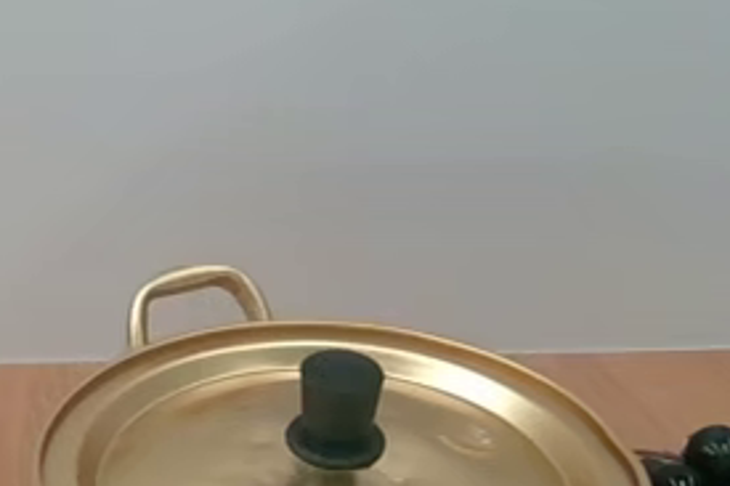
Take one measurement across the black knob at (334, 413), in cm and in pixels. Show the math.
True size ≈ 3.4 cm
Endpoints: (334, 349), (334, 471)
Apparent size = 471 − 349 = 122 px
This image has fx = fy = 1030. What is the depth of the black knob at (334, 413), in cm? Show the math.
Depth = focal length × true size / apparent size = 1030 × 3.4 / 122 = 28.7 cm
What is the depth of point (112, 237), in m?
0.469
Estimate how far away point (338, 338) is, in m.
0.360
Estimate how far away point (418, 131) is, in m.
0.454
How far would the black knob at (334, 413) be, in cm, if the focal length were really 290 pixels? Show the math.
Depth = focal length × true size / apparent size = 290 × 3.4 / 122 = 8.1 cm
